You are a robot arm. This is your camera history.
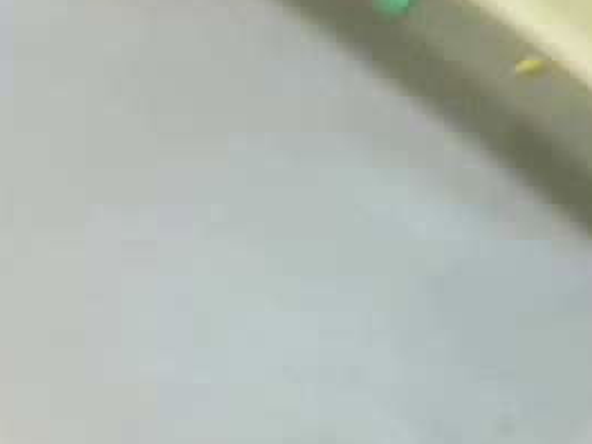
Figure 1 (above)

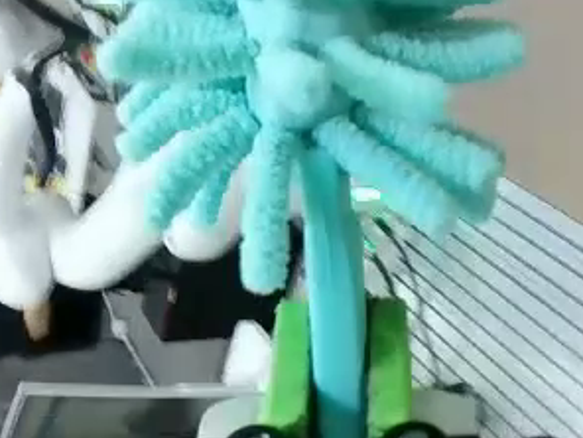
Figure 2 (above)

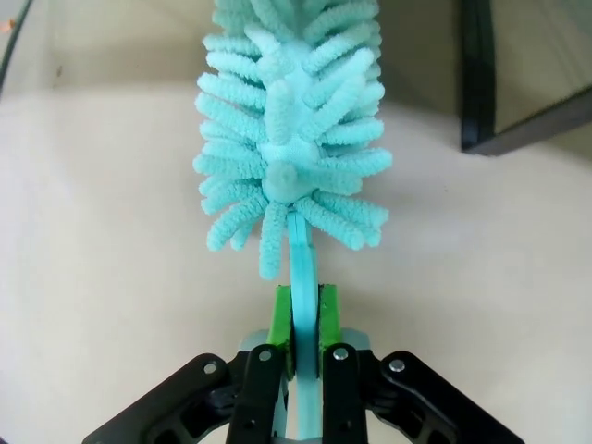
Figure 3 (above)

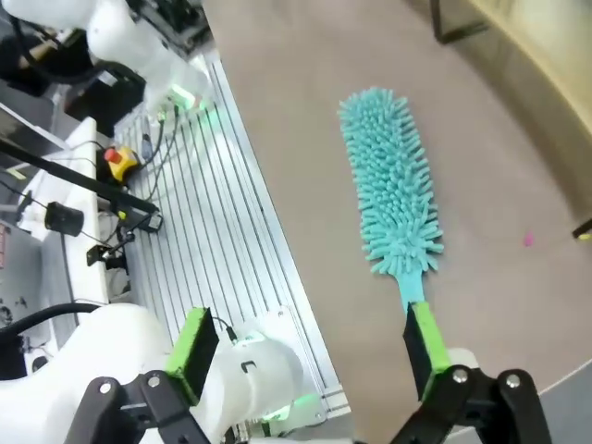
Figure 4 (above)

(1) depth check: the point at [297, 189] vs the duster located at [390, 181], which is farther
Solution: The point at [297, 189]
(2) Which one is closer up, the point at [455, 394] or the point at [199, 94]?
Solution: The point at [455, 394]
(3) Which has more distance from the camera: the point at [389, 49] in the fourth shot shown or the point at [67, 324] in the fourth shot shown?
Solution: The point at [67, 324] in the fourth shot shown
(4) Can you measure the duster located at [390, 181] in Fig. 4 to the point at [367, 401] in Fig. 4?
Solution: About 12.2 in
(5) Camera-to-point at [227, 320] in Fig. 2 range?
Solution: About 104.8 in
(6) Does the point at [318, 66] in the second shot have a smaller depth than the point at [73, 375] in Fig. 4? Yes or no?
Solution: Yes
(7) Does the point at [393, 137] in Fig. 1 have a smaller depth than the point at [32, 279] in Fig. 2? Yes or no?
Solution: Yes
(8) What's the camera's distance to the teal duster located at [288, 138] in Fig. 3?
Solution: About 4.0 in
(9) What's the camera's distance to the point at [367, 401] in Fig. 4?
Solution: About 16.6 in
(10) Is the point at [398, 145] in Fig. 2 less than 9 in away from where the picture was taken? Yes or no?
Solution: Yes
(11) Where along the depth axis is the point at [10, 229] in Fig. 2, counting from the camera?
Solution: About 41.0 in
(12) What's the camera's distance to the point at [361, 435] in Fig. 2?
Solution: About 4.8 in
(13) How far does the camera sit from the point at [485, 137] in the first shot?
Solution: About 19.4 in
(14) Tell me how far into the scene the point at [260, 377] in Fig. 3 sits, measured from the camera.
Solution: About 3.5 in
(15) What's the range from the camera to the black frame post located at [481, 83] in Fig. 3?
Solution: About 6.5 in
